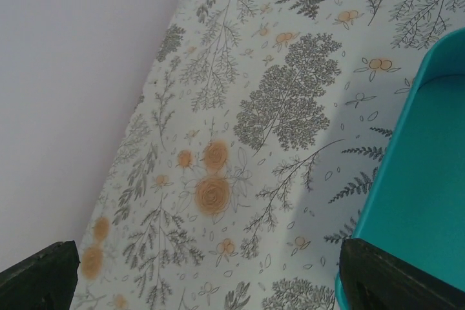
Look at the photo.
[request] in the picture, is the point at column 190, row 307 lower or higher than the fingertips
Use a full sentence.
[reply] In the picture, the point at column 190, row 307 appears lower than the fingertips.
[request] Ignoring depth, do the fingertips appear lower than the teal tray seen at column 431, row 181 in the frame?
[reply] Yes.
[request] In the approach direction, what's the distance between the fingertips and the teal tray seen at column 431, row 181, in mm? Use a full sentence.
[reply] Counting only the direction the gripper points, the teal tray seen at column 431, row 181 is ahead of the jaw tips by 97 millimeters.
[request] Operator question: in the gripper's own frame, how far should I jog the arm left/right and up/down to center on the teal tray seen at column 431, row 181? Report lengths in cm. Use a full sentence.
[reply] The alignment correction needed for the teal tray seen at column 431, row 181 in the tool frame is 15.7 centimeters right and 2.8 centimeters down.
